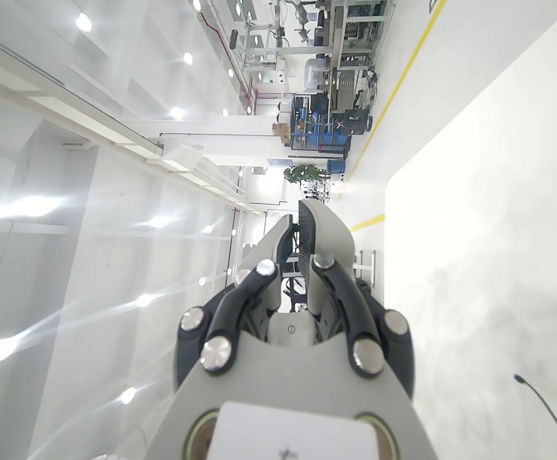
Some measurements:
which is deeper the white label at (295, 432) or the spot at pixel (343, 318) Of the white label at (295, 432) and the spot at pixel (343, 318), the camera is farther from the spot at pixel (343, 318).
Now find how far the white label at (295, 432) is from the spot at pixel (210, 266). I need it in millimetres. In the real scene, the spot at pixel (210, 266) and the white label at (295, 432) are separated by 7304 mm, point to point.
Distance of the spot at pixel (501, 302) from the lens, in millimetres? The spot at pixel (501, 302) sits 203 mm from the camera.
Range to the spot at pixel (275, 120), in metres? The spot at pixel (275, 120) has a depth from the camera of 5.446 m.
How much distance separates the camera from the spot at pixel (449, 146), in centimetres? In this image, the depth of the spot at pixel (449, 146) is roughly 28.7 cm.
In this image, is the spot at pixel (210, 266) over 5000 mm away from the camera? yes
